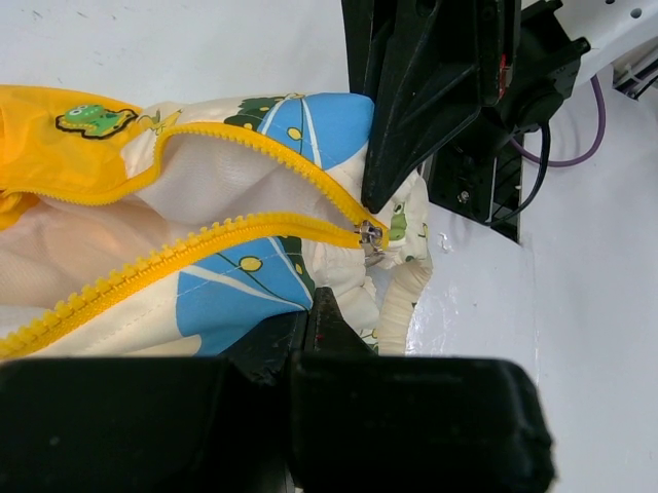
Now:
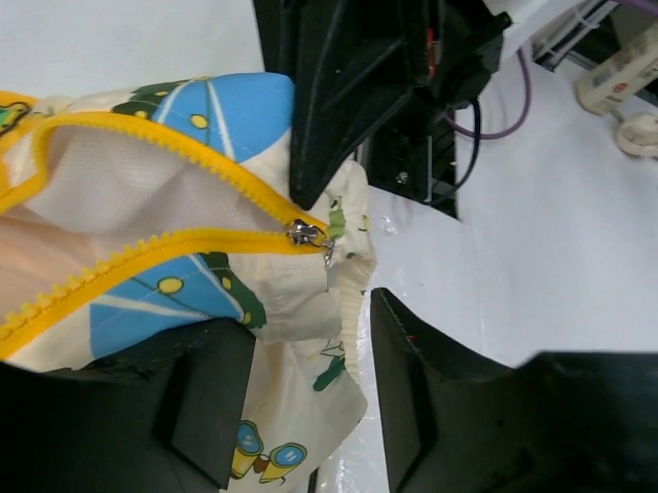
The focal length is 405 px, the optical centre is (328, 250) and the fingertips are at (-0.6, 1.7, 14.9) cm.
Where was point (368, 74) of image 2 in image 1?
[441, 96]
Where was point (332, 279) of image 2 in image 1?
[387, 284]
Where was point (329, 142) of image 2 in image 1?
[400, 155]
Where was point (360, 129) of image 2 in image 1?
[428, 144]
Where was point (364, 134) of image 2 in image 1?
[432, 148]
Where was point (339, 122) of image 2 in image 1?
[411, 138]
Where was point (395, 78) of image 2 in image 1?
[465, 98]
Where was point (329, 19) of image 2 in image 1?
[411, 52]
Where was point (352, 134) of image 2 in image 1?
[420, 148]
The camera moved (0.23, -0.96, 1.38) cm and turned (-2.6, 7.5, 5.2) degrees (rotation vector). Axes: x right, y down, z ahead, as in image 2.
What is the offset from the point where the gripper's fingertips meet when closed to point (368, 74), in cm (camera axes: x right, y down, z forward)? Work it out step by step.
Same point in image 1: (441, 96)
Lens distortion: small
Without the rotation = (441, 96) rotated by (2.6, -7.5, -5.2) degrees = (372, 72)
Shift in x = 372 - 368 = 4 px, too small to triangulate
Estimated depth ≈ 16.6 cm
Right of the camera = (x - centre x) * depth / focal length = (368 - 328) * 16.6 / 405 = 1.6 cm
Down from the camera = (y - centre y) * depth / focal length = (74 - 250) * 16.6 / 405 = -7.2 cm
Offset = (right, down, depth) - fingertips = (1.6, -7.2, 16.6) - (-0.6, 1.7, 14.9) = (2.2, -8.9, 1.7) cm
Is that point where the fingertips would close? no
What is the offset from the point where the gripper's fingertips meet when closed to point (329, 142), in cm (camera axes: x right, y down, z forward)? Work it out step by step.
Same point in image 1: (400, 155)
Lens distortion: small
Without the rotation = (400, 155) rotated by (2.6, -7.5, -5.2) degrees = (337, 133)
Shift in y = 133 - 142 = -9 px, too small to triangulate
Estimated depth ≈ 14.9 cm
Right of the camera = (x - centre x) * depth / focal length = (329 - 328) * 14.9 / 405 = 0.0 cm
Down from the camera = (y - centre y) * depth / focal length = (142 - 250) * 14.9 / 405 = -4.0 cm
Offset = (right, down, depth) - fingertips = (0.0, -4.0, 14.9) - (-0.6, 1.7, 14.9) = (0.6, -5.7, 0.0) cm
Is that point where the fingertips would close? no
